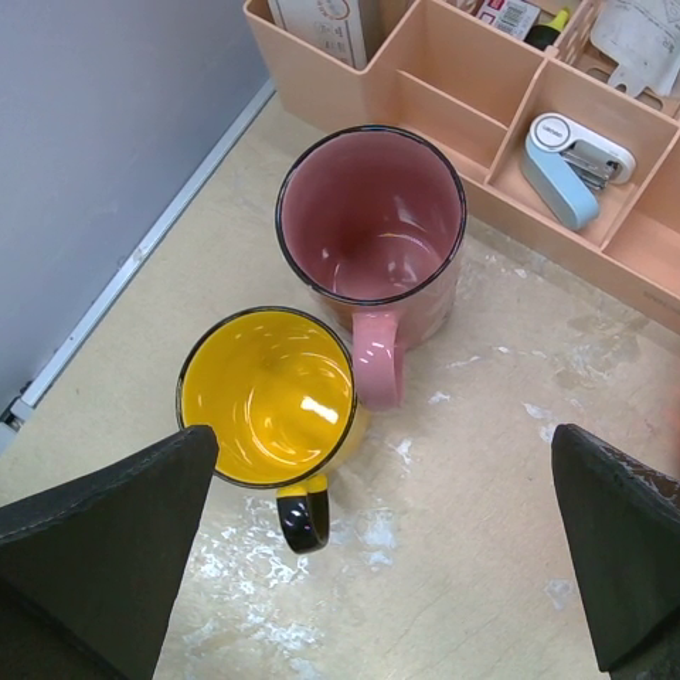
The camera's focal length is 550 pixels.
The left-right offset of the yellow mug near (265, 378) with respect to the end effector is 0.081 m left.
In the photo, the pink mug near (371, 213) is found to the left of the gripper.
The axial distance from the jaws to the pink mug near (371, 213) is 0.191 m.
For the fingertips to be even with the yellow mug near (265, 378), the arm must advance 0.132 m.
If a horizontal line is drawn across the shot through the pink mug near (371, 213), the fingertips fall below it.
